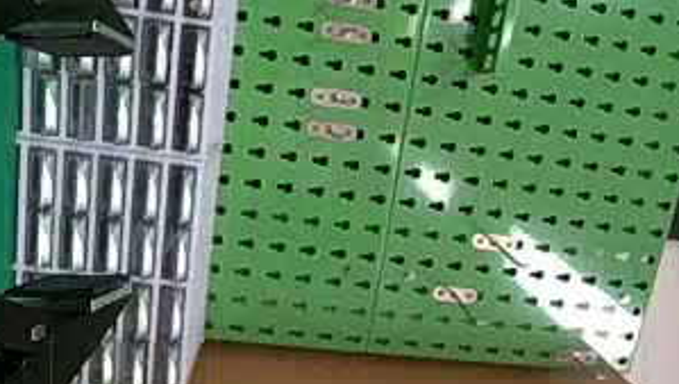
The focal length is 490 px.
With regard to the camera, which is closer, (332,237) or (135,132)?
(135,132)

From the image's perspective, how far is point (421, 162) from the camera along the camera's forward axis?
0.792m

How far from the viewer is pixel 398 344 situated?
2.866 feet

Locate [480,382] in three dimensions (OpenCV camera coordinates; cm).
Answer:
(24.3, 32.9, 86.1)

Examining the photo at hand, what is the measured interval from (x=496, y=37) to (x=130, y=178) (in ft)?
1.756

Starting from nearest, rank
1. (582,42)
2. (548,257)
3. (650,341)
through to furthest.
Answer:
(582,42)
(548,257)
(650,341)

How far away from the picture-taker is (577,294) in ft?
2.873

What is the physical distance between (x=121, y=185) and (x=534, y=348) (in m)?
0.748

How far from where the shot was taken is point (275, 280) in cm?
82.7

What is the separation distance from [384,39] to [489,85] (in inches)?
7.15

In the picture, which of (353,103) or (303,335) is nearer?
(353,103)

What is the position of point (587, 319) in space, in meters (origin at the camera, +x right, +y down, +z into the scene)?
(0.446, 0.229, 0.890)

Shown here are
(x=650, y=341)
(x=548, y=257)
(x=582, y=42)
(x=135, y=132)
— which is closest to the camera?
(x=135, y=132)

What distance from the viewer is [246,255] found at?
814 mm

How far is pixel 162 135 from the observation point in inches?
22.71

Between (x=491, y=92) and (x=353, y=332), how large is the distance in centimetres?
46.6

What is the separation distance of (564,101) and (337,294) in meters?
0.490

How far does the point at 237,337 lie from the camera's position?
2.769 feet

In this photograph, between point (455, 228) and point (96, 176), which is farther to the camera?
point (455, 228)

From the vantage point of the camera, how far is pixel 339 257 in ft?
2.728

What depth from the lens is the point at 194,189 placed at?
23.22 inches

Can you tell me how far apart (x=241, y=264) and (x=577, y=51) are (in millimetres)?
641

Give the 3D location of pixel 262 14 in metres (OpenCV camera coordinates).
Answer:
(-0.115, -0.264, 0.716)
